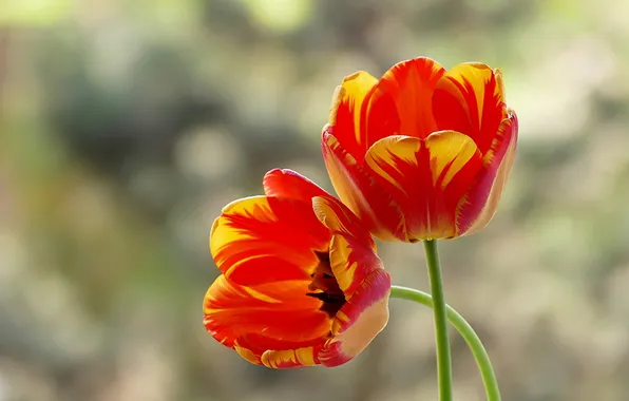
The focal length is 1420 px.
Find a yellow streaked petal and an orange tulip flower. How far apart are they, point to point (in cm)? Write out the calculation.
Yellow streaked petal: at (497, 182), depth ≈ 51.3 cm
Orange tulip flower: at (294, 278), depth ≈ 53.7 cm
Gap across the image ≈ 8.2 cm
Depth gap = 53.7 − 51.3 = 2.4 cm
Distance = √(gap across the image² + depth gap²) = √(8.2² + 2.4²) = 8.5 cm
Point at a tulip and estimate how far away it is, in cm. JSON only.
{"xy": [421, 149], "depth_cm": 49.5}
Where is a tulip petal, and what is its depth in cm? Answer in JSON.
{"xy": [263, 311], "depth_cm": 52.8}
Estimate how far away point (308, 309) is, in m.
0.531
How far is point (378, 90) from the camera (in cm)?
54.1
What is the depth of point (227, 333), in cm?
52.7
